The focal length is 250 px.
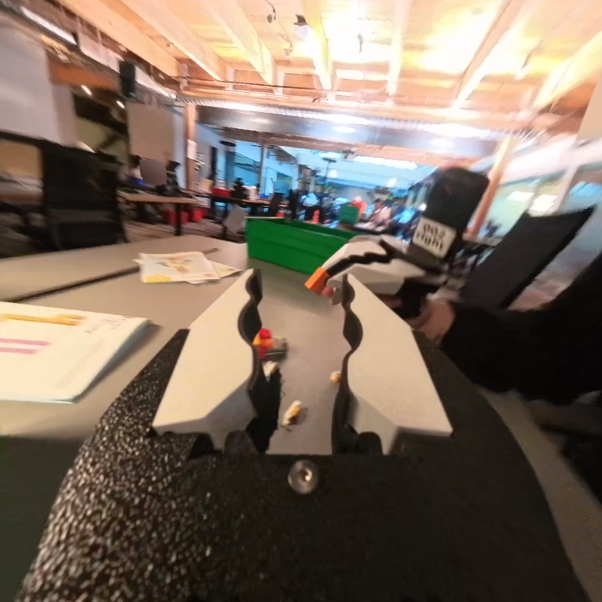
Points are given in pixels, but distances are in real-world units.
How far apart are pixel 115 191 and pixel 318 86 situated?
494.5 centimetres

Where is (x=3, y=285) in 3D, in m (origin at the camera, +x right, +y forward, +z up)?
(-0.396, 0.337, 0.020)

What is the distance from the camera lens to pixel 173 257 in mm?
559

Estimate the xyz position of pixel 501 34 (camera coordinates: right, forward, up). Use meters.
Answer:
(2.390, 3.011, 3.171)

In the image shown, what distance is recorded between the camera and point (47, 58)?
15.601ft

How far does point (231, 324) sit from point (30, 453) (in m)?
0.174

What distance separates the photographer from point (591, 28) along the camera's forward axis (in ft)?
9.636

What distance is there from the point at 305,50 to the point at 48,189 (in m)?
4.807

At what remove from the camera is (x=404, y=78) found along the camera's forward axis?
14.750 feet

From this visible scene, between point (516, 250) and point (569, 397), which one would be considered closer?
point (569, 397)

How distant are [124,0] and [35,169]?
136.69 inches

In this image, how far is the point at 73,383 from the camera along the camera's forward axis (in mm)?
202

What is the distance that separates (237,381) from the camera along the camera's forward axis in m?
0.073

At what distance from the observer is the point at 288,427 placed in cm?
20.0

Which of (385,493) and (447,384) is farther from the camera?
(447,384)

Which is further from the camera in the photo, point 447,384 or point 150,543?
point 447,384

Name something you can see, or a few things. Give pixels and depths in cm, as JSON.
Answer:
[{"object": "grey desk", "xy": [309, 325], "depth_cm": 36.7}, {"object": "green bin", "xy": [286, 247], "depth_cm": 62.5}, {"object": "white booklet", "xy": [61, 351], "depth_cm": 22.5}]

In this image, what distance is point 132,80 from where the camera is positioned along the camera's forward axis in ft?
8.139
